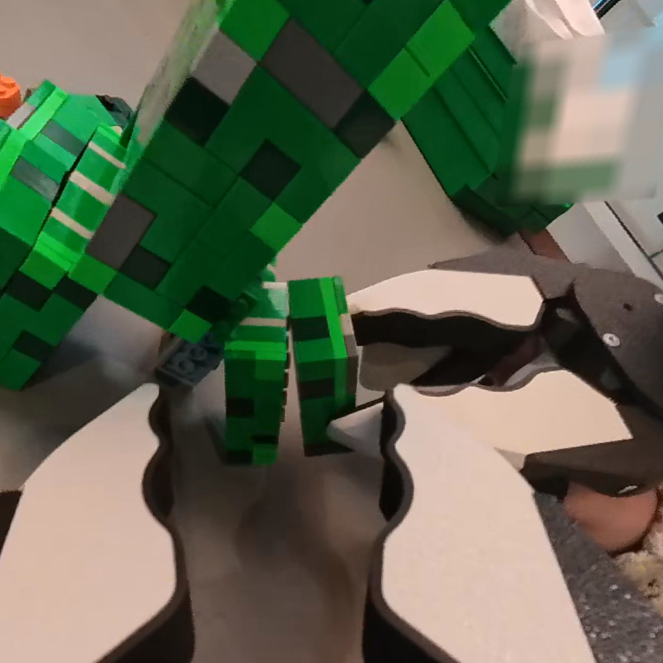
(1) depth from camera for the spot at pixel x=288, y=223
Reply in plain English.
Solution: From the viewpoint of this photo, the spot at pixel x=288, y=223 is 11.1 centimeters away.
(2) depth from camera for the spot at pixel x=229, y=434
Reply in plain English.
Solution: From the viewpoint of this photo, the spot at pixel x=229, y=434 is 15.0 centimeters away.
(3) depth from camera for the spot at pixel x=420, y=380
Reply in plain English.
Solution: From the viewpoint of this photo, the spot at pixel x=420, y=380 is 22.0 centimeters away.
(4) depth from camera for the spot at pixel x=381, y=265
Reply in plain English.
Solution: From the viewpoint of this photo, the spot at pixel x=381, y=265 is 39.4 centimeters away.
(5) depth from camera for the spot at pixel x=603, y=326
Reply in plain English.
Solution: From the viewpoint of this photo, the spot at pixel x=603, y=326 is 19.5 centimeters away.
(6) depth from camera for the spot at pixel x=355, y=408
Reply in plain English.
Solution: From the viewpoint of this photo, the spot at pixel x=355, y=408 is 15.2 centimeters away.
